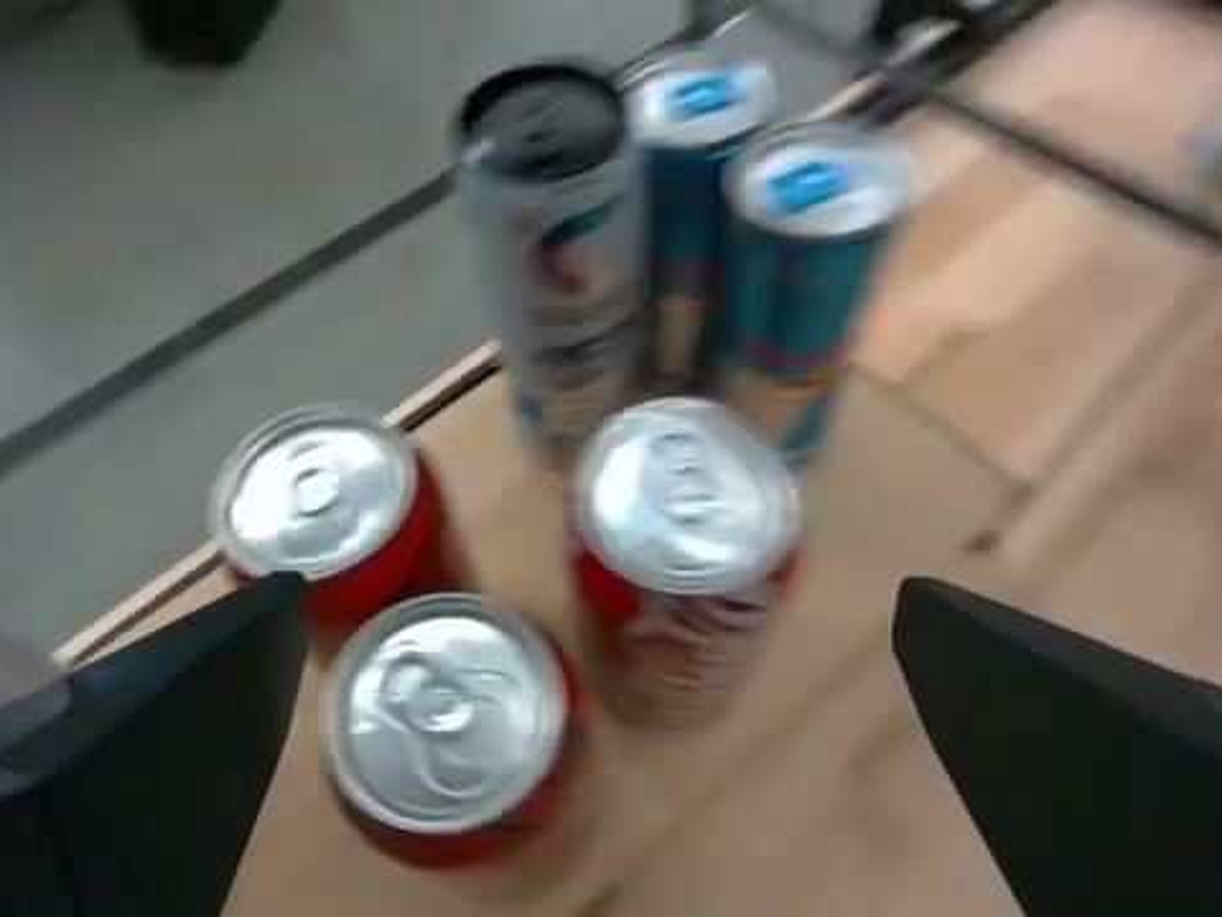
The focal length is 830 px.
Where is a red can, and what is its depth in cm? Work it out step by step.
Pixel: (327, 495)
Opposite edges: (230, 566), (434, 472)
Size in the image = √((434 - 230)² + (566 - 472)²) = 225 px
True size ≈ 5.7 cm
Distance from the camera = focal length · true size / size in the image = 830 · 5.7 / 225 = 21.0 cm
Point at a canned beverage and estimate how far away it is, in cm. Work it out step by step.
Pixel: (683, 533)
Opposite edges: (574, 561), (793, 561)
Size in the image = 793 - 574 = 219 px
True size ≈ 5.3 cm
Distance from the camera = focal length · true size / size in the image = 830 · 5.3 / 219 = 20.1 cm
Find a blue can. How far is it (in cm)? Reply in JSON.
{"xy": [701, 98], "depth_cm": 26.7}
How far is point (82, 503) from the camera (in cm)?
144.8
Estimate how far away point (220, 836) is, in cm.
8.0
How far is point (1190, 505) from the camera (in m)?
0.364
